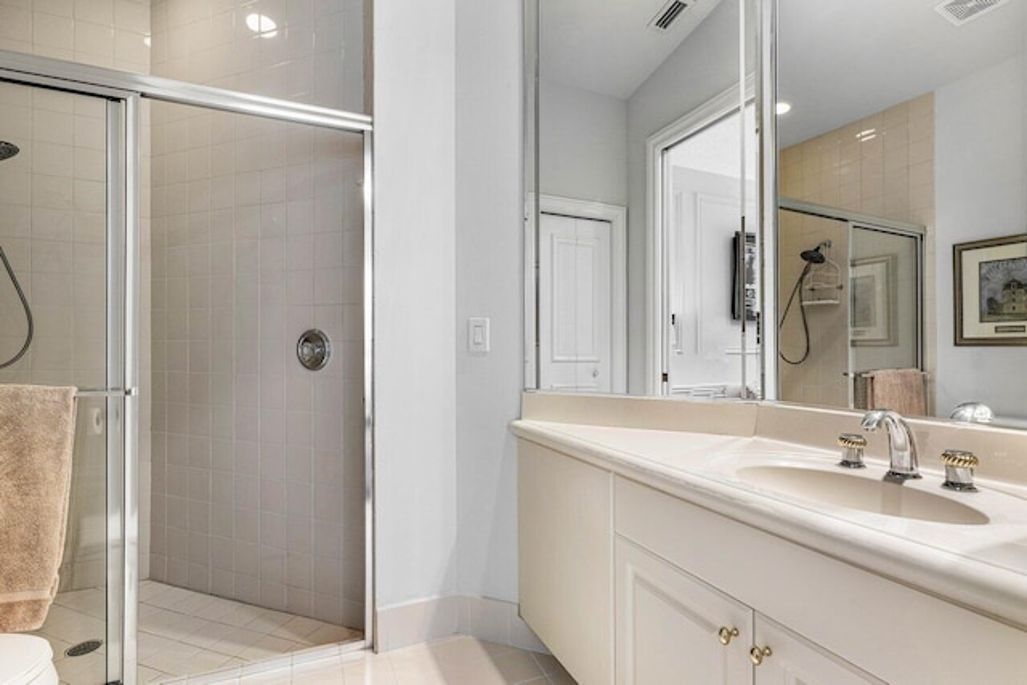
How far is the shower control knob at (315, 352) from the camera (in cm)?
213.9
